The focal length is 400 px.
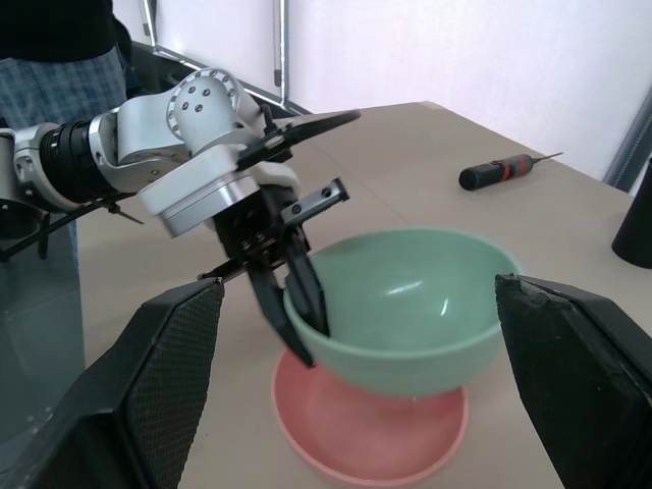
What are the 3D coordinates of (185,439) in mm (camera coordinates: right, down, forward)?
(-26, 38, 77)

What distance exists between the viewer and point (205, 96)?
252mm

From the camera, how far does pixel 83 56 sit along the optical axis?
0.840m

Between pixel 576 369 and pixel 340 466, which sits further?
pixel 340 466

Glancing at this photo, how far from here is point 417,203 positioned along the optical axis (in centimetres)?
57.0

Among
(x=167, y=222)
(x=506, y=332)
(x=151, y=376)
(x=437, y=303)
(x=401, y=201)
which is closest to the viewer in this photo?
(x=151, y=376)

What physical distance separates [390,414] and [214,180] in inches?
8.28

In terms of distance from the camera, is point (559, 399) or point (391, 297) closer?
point (559, 399)

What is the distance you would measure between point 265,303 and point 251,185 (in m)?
0.071

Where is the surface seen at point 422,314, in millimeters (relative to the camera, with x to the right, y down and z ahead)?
(71, 49, 284)

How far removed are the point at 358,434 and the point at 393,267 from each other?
0.123m

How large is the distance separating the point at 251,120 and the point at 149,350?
0.730 ft

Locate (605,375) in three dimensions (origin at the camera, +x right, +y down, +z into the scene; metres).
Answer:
(0.044, 0.020, 0.061)

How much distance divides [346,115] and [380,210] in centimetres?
30.6

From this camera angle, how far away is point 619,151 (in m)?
0.838

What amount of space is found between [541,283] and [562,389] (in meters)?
0.022

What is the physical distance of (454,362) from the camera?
200mm

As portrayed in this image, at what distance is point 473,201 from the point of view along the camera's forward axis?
0.585m

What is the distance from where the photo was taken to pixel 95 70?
85.7 cm

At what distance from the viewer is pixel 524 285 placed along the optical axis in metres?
0.088

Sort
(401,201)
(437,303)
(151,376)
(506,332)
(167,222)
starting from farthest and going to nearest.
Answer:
(401,201)
(437,303)
(167,222)
(506,332)
(151,376)

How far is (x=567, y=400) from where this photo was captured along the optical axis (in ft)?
0.233

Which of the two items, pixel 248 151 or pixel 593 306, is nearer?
pixel 593 306
